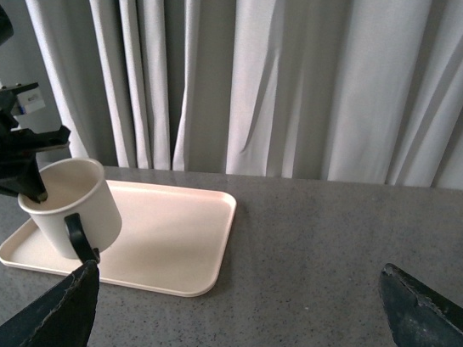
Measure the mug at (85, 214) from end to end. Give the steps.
True size ≈ 11.3 cm
Edges: (45, 167), (110, 244)
Size in the image = √((110 − 45)² + (244 − 167)²) = 101 px
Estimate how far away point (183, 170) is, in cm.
67.0
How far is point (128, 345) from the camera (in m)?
0.344
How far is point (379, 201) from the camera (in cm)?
56.4
